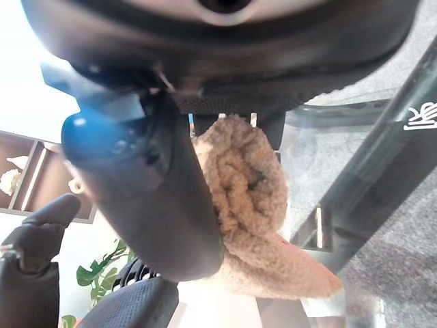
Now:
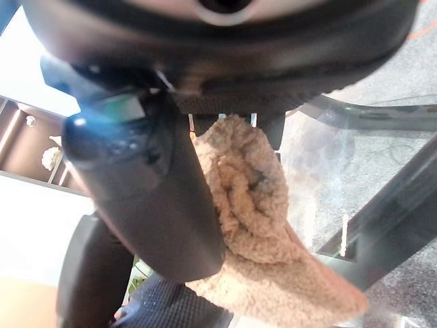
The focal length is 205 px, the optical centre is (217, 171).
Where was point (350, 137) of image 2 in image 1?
[312, 135]
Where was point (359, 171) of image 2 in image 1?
[323, 166]
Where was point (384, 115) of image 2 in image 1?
[338, 113]
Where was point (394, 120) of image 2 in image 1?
[347, 117]
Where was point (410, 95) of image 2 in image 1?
[359, 93]
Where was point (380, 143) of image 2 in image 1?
[338, 139]
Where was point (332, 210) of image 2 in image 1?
[303, 205]
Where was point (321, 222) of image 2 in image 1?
[294, 217]
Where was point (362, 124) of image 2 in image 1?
[321, 123]
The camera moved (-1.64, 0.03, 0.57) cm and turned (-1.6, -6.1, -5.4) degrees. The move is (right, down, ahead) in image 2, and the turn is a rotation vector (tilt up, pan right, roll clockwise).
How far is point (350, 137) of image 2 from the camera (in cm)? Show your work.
Match in image 1: (312, 135)
Lens distortion: small
With the camera's turn undone = (312, 135) rotated by (1.6, 6.1, 5.4) degrees = (344, 138)
Shift in x = 344 − 350 = -6 px, too small to triangulate
Depth ≈ 70.8 cm
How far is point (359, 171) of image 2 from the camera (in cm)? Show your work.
Match in image 1: (323, 166)
Lens distortion: small
With the camera's turn undone = (323, 166) rotated by (1.6, 6.1, 5.4) degrees = (353, 171)
Shift in x = 353 − 359 = -6 px, too small to triangulate
Depth ≈ 63.3 cm
